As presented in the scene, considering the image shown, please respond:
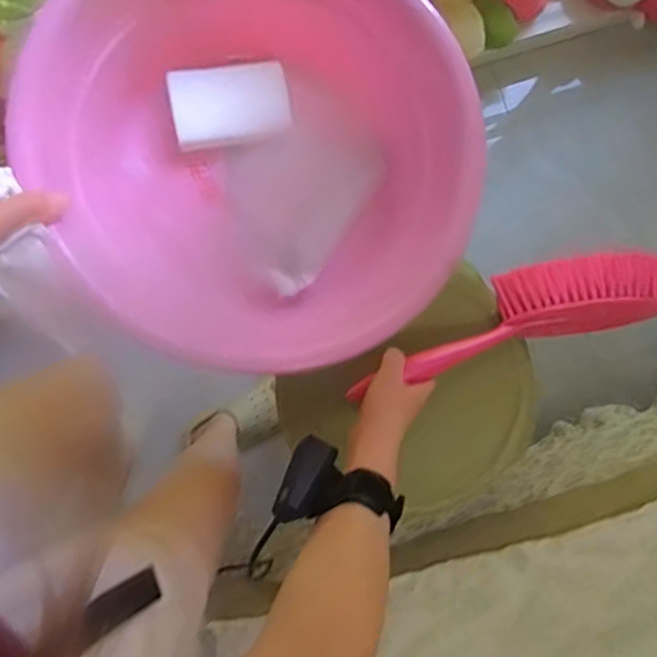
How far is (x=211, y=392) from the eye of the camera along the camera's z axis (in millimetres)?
1239

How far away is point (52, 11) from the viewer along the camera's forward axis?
43.2cm

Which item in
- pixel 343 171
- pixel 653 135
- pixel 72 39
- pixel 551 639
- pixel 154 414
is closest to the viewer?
pixel 72 39

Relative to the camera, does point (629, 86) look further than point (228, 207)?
Yes

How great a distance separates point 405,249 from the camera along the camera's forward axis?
0.508m

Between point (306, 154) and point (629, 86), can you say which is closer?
point (306, 154)

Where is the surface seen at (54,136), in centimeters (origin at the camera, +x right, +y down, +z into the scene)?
(-20.8, -14.6, 46.2)

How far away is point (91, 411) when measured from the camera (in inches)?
31.13

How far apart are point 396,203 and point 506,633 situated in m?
0.567

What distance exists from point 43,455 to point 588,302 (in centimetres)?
62.3

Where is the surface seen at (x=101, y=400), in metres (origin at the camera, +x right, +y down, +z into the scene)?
(-0.293, 0.091, 0.811)

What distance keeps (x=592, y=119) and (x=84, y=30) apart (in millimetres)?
1863

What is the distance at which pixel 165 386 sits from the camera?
1.207 m

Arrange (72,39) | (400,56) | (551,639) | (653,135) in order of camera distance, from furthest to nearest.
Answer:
(653,135) > (551,639) > (400,56) > (72,39)

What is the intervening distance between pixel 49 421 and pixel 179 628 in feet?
0.913

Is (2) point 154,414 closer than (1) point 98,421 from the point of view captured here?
No

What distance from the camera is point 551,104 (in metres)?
1.958

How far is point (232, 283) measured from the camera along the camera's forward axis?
0.588m

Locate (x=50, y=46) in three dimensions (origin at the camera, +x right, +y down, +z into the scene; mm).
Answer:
(-203, -207, 441)

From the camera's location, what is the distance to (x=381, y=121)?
1.862ft

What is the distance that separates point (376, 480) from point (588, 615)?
1.427 ft

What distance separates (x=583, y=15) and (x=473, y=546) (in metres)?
1.069

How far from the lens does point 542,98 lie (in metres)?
1.956
